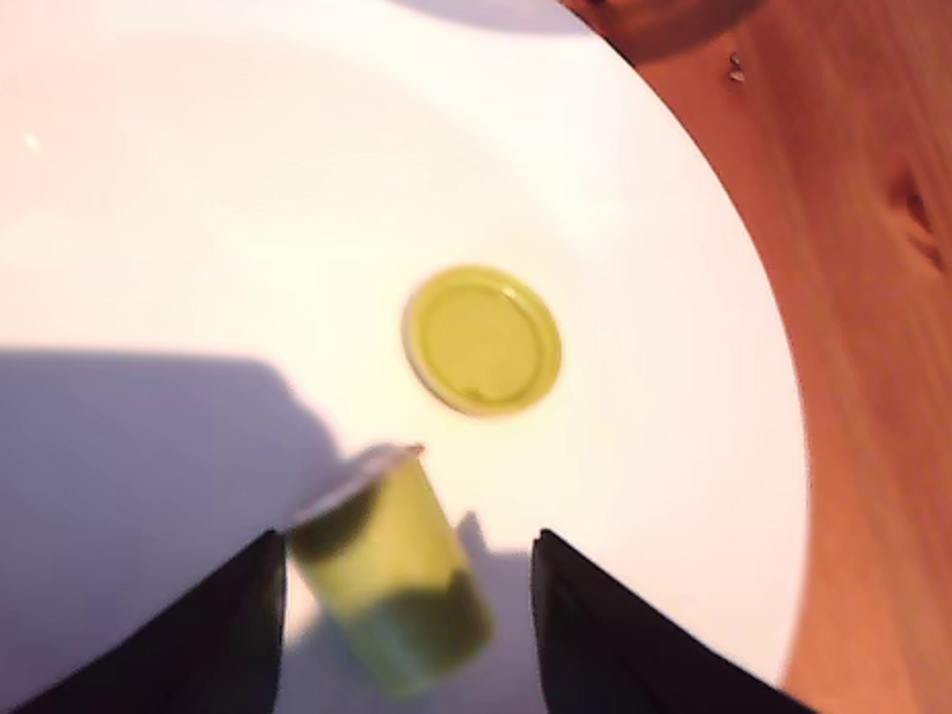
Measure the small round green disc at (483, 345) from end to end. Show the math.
Actual span ~ 3.1 cm
Edge pixels: (446, 270), (516, 410)
Apparent span = sqrt((516 - 446)**2 + (410 - 270)**2) = 157 px
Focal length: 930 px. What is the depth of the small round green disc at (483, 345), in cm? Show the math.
Distance = focal length * actual span / apparent span = 930 * 3.1 / 157 = 18.4 cm
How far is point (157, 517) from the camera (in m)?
0.154
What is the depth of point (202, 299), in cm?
17.0
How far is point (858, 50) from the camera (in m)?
0.261
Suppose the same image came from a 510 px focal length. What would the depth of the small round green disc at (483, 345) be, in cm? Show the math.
Distance = focal length * actual span / apparent span = 510 * 3.1 / 157 = 10.1 cm
